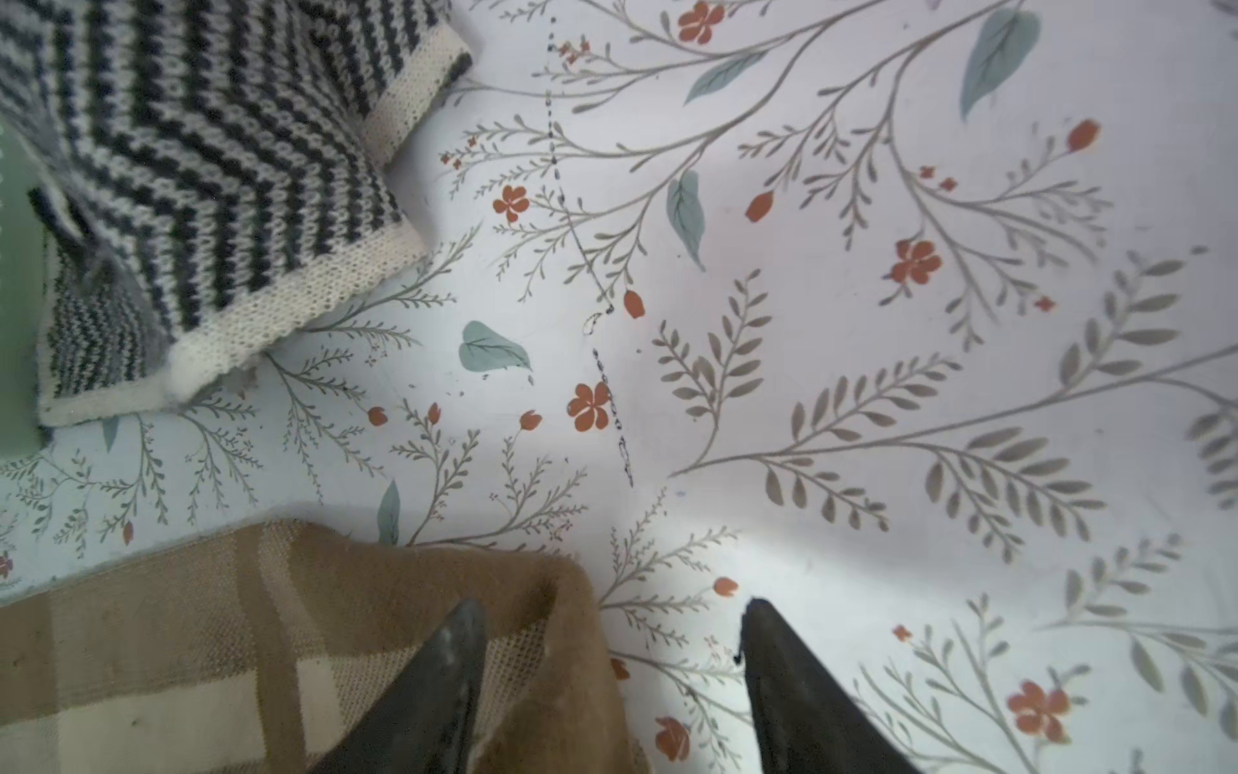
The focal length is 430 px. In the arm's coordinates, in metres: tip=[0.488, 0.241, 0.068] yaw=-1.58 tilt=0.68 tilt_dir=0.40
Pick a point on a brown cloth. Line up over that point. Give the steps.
Brown cloth: pixel (213, 656)
Going straight down, the gripper lands at: (662, 569)
Gap right in the picture ≈ -0.203 m
Gap up in the picture ≈ -0.050 m
Picture right, in the arm's axes = (cos(yaw), sin(yaw)) = (cos(-1.58), sin(-1.58)) = (-0.009, -1.000)
Picture up, in the arm's axes = (-sin(yaw), cos(yaw)) = (1.000, -0.009)
Move = gap right · picture right + gap up · picture up = -0.203 · (-0.009, -1.000) + (-0.050) · (1.000, -0.009) = (-0.048, 0.203) m
Goal = tip + move = (0.488, 0.241) + (-0.048, 0.203) = (0.440, 0.444) m
Length of the move = √((-0.048)² + 0.203²) = 0.209 m
Lined up before moving (within 0.02 m)? 0.209 ≥ 0.02, so no
